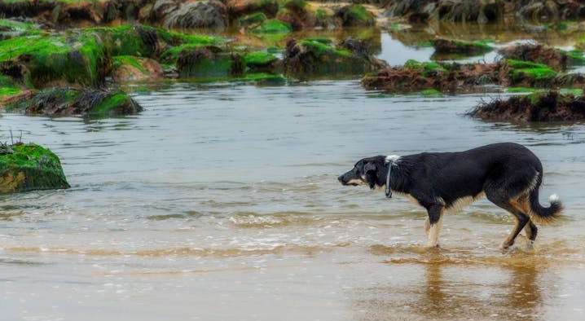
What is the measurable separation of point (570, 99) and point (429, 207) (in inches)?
370

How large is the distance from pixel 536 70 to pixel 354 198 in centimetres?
1262

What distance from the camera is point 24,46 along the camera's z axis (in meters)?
23.2

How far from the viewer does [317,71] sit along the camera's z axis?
27393 millimetres

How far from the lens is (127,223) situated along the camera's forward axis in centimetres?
991

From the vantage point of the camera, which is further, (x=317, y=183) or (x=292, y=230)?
(x=317, y=183)

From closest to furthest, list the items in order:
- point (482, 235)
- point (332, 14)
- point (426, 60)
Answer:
1. point (482, 235)
2. point (426, 60)
3. point (332, 14)

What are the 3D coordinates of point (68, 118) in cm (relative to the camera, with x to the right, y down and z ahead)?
(-449, -84, 1830)

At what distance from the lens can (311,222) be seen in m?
9.84

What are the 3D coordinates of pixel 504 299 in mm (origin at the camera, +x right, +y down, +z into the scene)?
(1537, 1006, 6605)

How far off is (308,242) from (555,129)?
8.06 metres

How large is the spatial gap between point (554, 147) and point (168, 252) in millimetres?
7458

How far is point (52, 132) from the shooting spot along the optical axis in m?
16.5

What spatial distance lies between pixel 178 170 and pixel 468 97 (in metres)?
9.48

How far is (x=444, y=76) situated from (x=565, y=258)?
15019mm

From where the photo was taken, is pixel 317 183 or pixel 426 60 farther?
pixel 426 60

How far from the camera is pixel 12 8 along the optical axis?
4894cm

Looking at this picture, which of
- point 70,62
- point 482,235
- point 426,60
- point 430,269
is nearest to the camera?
point 430,269

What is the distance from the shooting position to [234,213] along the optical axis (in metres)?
10.3

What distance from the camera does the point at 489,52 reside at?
30.7 m

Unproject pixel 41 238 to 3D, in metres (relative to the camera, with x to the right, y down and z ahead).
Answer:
(-2.52, 0.78, 9.16)

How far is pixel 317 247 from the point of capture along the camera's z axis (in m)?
8.75
